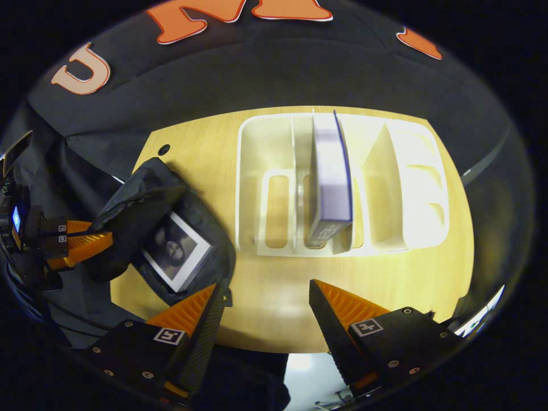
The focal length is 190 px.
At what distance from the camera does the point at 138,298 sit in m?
0.36

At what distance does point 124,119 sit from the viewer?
0.45 m

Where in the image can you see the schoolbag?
[141, 197]

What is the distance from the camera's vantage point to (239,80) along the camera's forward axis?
38.7 centimetres

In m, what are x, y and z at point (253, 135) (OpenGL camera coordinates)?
(-0.033, 0.139, -0.301)

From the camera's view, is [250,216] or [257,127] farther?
[250,216]

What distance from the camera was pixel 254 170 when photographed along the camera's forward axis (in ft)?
1.14

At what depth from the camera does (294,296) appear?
12.88 inches

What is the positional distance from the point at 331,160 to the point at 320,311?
15.1 centimetres

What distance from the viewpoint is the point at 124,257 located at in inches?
10.27

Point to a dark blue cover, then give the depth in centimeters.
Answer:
[333, 177], 16.4 centimeters

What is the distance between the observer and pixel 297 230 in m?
0.37

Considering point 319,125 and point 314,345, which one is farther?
point 314,345

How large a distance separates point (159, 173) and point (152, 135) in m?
0.39

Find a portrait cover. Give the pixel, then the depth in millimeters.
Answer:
[174, 251], 351 millimeters

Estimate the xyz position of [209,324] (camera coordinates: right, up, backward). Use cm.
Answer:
(-3.7, -8.3, -8.5)

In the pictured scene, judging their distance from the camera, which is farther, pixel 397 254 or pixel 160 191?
pixel 397 254

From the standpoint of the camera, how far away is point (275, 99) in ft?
1.60

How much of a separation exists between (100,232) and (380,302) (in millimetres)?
535

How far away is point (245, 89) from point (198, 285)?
0.59m

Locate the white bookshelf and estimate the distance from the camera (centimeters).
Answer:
(255, 188), 36.3 centimeters
